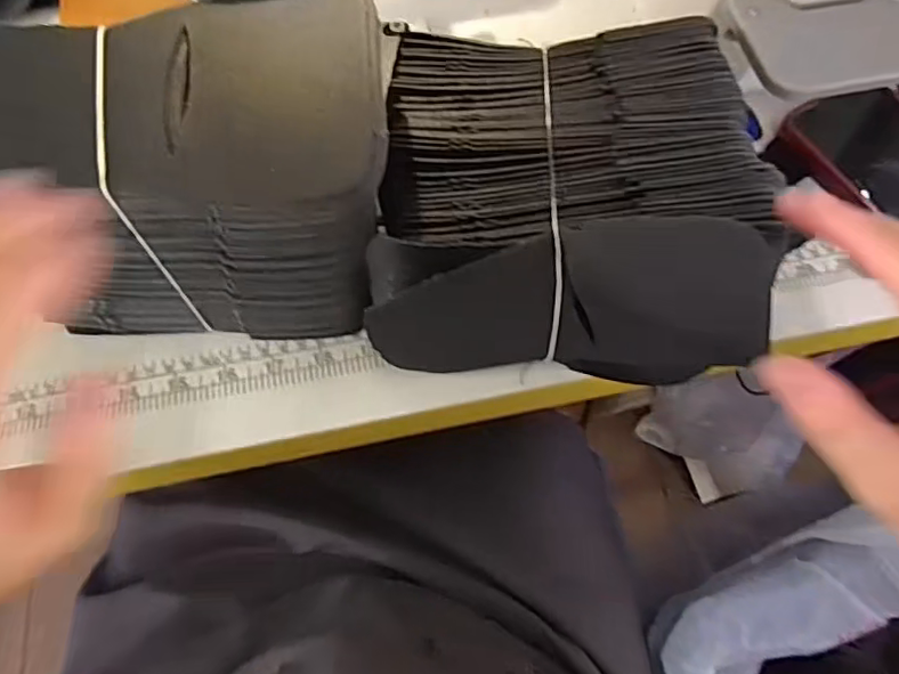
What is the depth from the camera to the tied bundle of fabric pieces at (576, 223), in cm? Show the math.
Edge pixels: (369, 244), (789, 244)
Real size across the view ≈ 21.5 cm
Size in the image = 789 − 369 = 420 px
Focal length ≈ 630 px
Distance = focal length × real size ÷ size in the image = 630 × 21.5 ÷ 420 = 32.2 cm
